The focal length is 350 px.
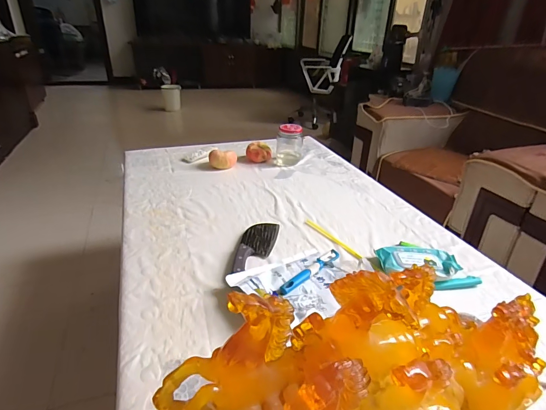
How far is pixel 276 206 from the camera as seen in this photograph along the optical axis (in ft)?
3.24

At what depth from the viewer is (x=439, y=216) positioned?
4.857ft

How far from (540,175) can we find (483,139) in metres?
0.78

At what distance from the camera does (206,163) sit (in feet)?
4.06

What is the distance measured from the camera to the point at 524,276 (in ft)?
3.91

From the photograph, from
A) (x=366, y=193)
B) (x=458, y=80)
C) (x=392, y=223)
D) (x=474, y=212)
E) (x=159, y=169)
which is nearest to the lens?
(x=392, y=223)

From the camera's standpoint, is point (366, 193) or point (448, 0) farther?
point (448, 0)

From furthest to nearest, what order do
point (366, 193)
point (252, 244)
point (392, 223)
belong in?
point (366, 193) > point (392, 223) > point (252, 244)

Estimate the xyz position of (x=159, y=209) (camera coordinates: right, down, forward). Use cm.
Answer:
(-31.0, 1.2, 94.7)

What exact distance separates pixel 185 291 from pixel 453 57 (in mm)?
2134

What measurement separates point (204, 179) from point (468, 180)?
1002 mm

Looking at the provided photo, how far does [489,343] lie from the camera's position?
0.36 meters

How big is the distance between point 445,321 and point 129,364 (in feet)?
1.47

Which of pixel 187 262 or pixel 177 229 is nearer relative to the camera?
pixel 187 262

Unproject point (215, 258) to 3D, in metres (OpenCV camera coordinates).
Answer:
(-0.127, 0.118, 0.767)

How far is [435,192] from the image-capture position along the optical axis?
152.4cm

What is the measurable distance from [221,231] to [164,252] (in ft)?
0.49

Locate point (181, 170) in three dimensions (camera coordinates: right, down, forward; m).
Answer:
(-0.315, -0.117, 1.188)

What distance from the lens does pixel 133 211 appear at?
93.5 centimetres

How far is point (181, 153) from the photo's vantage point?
1315 mm

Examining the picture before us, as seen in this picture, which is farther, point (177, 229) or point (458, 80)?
point (458, 80)

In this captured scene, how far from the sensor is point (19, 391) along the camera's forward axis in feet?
3.37

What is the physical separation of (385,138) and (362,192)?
0.87 meters
